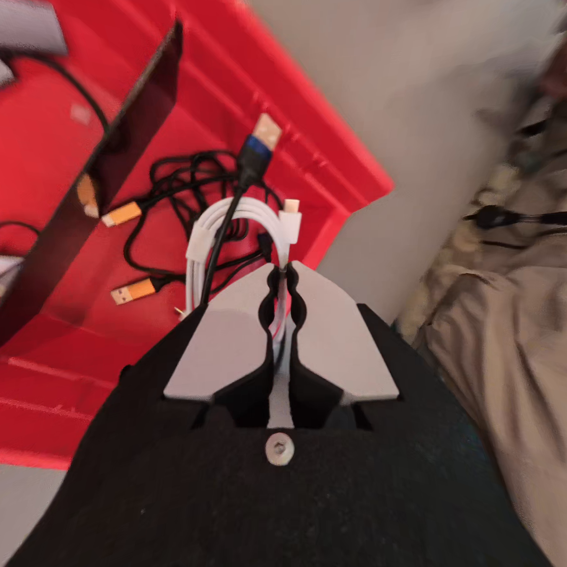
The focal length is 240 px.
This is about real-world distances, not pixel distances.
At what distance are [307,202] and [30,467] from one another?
0.317m

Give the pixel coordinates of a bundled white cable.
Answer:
(239, 214)

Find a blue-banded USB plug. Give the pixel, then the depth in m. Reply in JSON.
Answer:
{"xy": [259, 147], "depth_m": 0.116}

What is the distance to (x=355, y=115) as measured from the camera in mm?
236

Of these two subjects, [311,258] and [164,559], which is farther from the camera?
[311,258]

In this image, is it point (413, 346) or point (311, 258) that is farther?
point (413, 346)

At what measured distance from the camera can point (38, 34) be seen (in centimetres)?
13.3

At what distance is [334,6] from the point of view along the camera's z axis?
8.13 inches

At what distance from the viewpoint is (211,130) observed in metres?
0.185

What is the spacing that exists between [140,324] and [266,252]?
0.123 m

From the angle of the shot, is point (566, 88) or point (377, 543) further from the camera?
point (566, 88)

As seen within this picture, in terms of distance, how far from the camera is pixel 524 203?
0.375 m

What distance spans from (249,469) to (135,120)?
16.7 centimetres

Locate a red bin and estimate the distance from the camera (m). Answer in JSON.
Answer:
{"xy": [215, 92], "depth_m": 0.144}

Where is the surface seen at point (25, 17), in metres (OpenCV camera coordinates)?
(-0.138, -0.142, 0.127)

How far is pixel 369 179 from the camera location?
0.487ft

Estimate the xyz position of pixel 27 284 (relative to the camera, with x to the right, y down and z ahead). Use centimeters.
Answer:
(-13.5, 0.1, 12.5)

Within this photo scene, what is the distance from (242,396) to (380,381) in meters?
0.039

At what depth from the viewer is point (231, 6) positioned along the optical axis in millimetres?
97

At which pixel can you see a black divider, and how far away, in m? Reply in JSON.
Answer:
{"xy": [101, 172], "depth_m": 0.126}

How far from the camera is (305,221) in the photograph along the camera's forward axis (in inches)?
8.54
